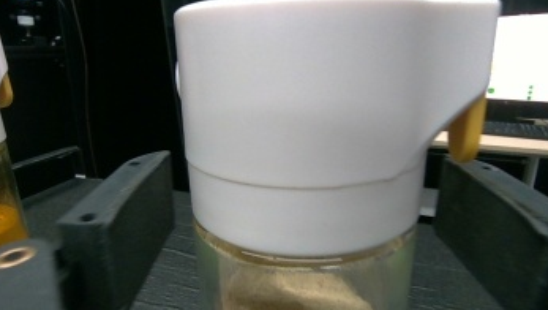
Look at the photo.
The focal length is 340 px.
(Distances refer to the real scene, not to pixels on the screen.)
measured distance point (62, 27) to point (152, 128):
0.423 metres.
measured distance point (56, 84) to point (174, 130):
0.407 metres.
measured distance point (21, 97) to point (100, 127):
0.252 metres.
shallower of point (56, 84) and point (174, 130):
Point (56, 84).
point (100, 127) minus point (21, 97) depth:
0.207 metres.
